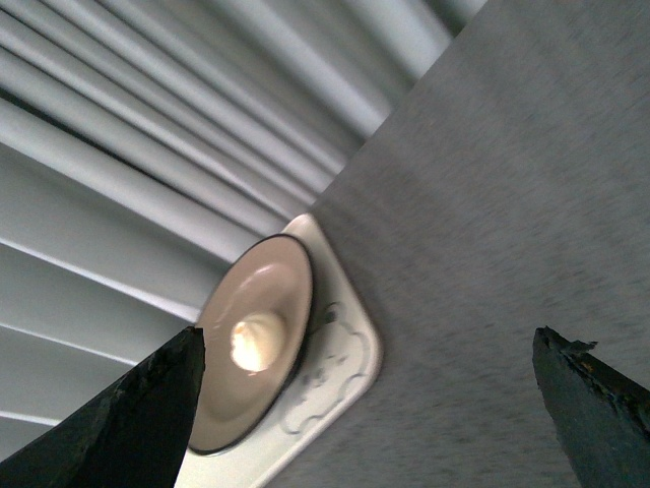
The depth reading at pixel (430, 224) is 14.0 inches.
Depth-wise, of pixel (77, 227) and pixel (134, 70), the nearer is pixel (134, 70).
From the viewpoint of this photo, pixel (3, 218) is 17.3 inches away.
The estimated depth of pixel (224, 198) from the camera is 19.9 inches.
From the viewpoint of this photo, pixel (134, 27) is 15.6 inches away.
